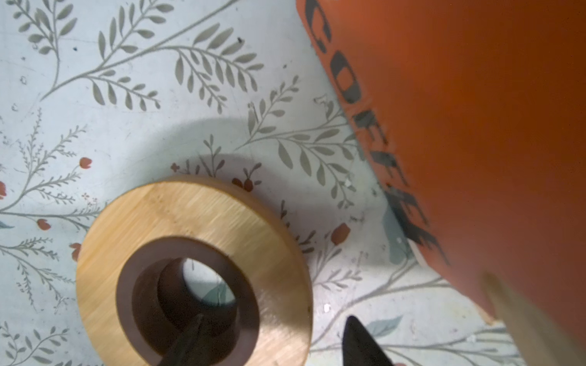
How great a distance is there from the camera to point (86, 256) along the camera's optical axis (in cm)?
10.3

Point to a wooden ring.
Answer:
(180, 217)

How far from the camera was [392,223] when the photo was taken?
0.113 meters

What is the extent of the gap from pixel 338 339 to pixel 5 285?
192 mm

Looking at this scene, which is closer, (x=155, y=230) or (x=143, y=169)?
(x=155, y=230)

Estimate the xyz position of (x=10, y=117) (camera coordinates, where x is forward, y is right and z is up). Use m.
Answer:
(0.122, -0.143, 0.031)

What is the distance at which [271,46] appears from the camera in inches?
4.12

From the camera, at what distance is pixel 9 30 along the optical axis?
0.374ft

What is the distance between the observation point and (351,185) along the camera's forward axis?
4.40 inches

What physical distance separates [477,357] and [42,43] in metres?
0.239

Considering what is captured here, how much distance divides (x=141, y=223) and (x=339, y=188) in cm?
8.1

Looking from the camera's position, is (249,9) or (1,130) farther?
(1,130)

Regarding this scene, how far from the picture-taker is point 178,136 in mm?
115

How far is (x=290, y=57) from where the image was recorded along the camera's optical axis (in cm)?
10.5

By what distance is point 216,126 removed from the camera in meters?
0.113

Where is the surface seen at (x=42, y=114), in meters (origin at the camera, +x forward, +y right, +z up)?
(0.120, -0.124, 0.032)

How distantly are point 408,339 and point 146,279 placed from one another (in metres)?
0.119
